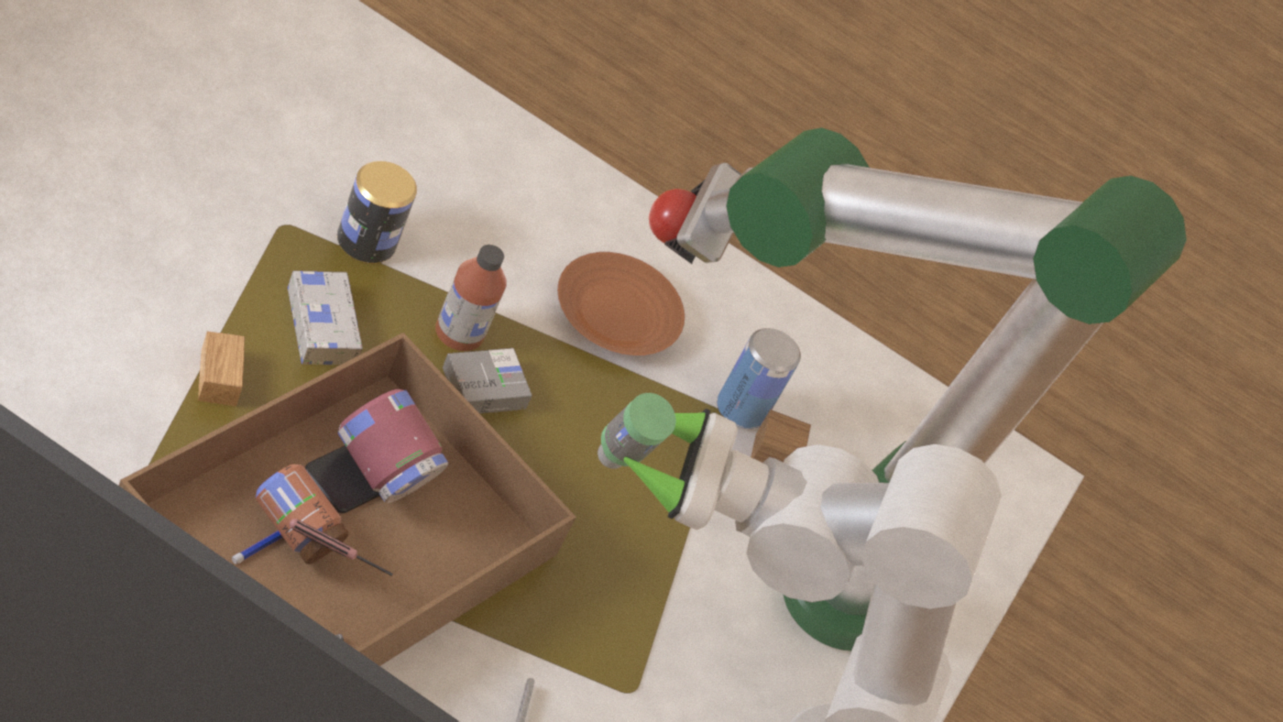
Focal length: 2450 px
### Estimate the camera's range to the can @ (758, 377).
291 cm

### From this vantage point, how far off is the block @ (221, 368)?
273 cm

### depth from camera for the bottle @ (472, 300)
285 cm

### If I'm looking through this camera, how far away is the jar @ (301, 505)?
261 cm

### Given 800 cm, is the point at (1259, 592) nearer the camera than that?
yep

### How far off is the point at (438, 72) from whoever took this picture?
320 cm

### What depth does the camera see the point at (230, 422) at?
264 cm

### In this picture, how far from the camera is the point at (738, 255)?
317 cm

